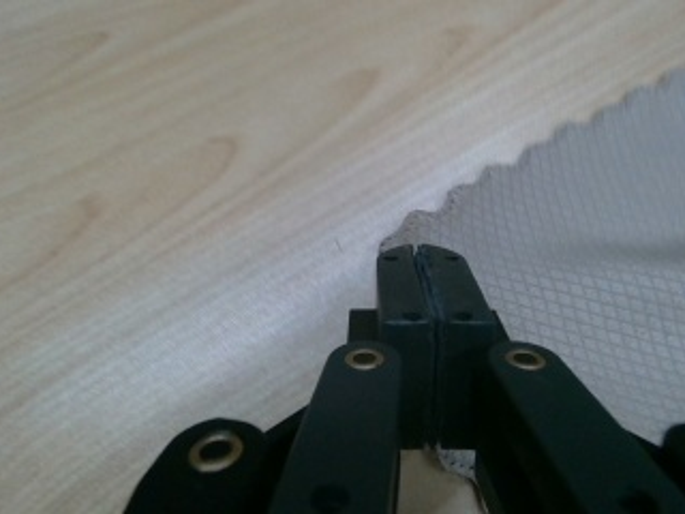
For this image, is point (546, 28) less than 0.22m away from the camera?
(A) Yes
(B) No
(A) Yes

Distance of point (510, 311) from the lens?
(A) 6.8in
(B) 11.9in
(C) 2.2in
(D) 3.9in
(D) 3.9in

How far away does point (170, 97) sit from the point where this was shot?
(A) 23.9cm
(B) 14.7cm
(B) 14.7cm

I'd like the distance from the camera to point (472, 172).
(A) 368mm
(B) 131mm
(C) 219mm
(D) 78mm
(B) 131mm

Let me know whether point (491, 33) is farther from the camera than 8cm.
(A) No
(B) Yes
(B) Yes

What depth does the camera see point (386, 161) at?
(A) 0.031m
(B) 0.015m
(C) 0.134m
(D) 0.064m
(C) 0.134m

